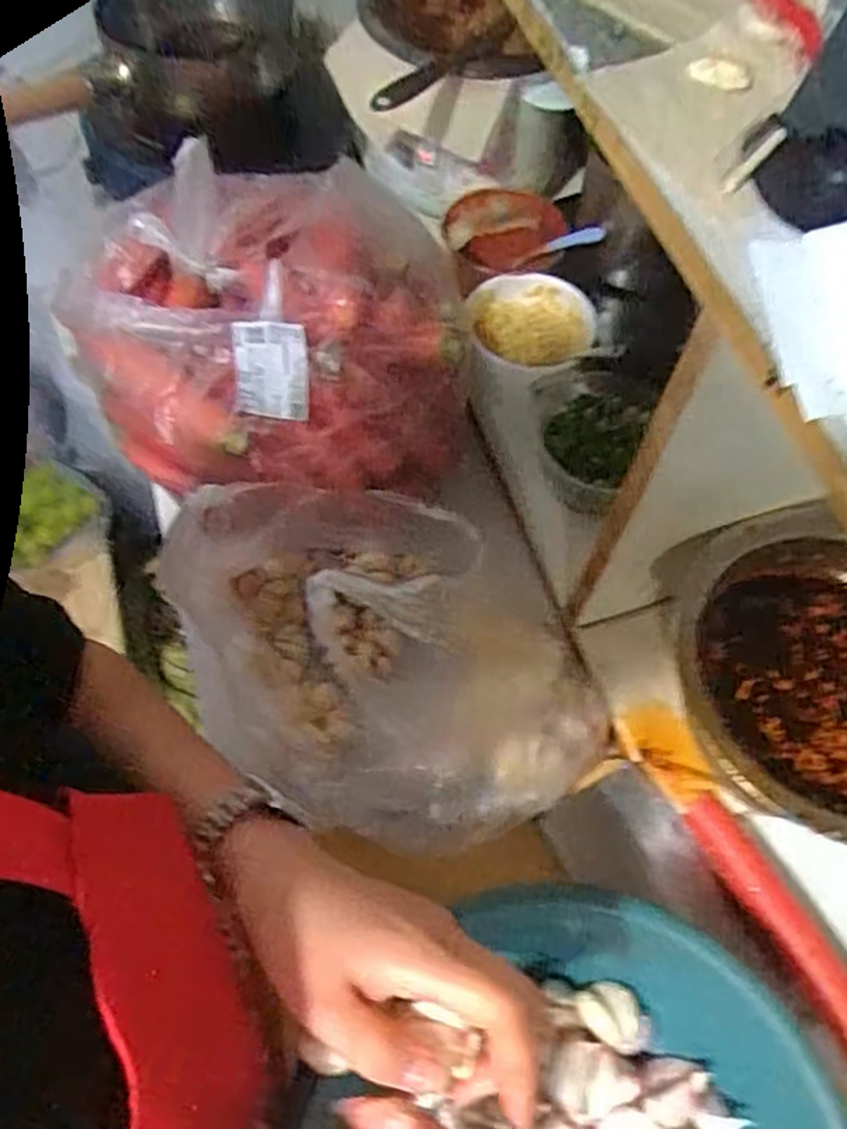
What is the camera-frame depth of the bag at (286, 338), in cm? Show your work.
Edge pixels: (56, 313), (462, 313)
Real span across the line of sight ≈ 30.0 cm
Span in pixels = 462 − 56 = 406 px
Focal length ≈ 830 px
Distance from the camera = focal length × real span / span in pixels = 830 × 30.0 / 406 = 61.3 cm
